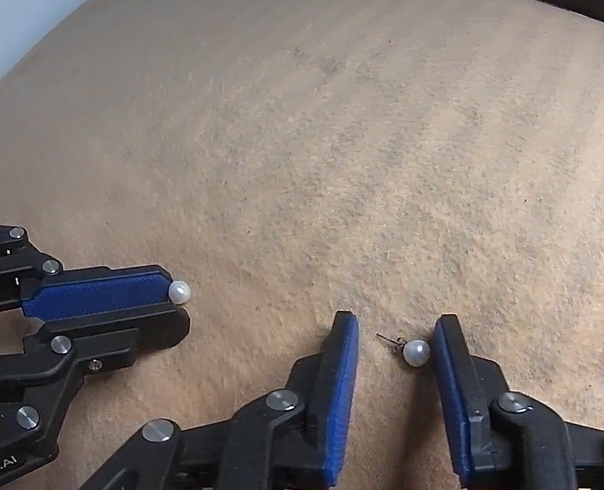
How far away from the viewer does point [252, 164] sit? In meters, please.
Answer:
About 0.166 m
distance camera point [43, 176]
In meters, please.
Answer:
About 0.209 m
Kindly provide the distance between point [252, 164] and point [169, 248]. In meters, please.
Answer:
About 0.049 m
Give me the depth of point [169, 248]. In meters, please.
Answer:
About 0.162 m
